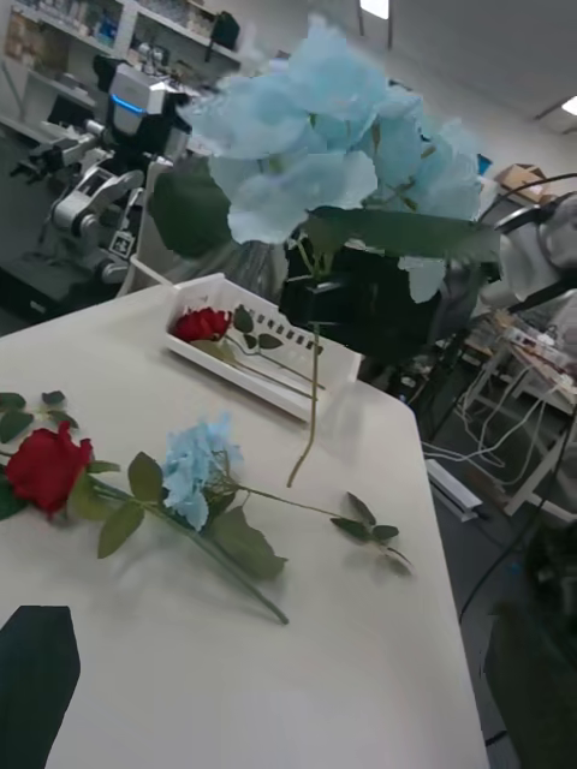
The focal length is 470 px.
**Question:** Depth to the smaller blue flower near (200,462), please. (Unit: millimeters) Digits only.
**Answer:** 507

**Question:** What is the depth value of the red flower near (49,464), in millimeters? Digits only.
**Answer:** 425

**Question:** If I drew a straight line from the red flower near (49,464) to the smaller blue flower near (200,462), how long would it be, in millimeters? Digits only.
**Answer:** 147

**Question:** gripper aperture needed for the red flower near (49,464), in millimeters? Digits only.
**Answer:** 57

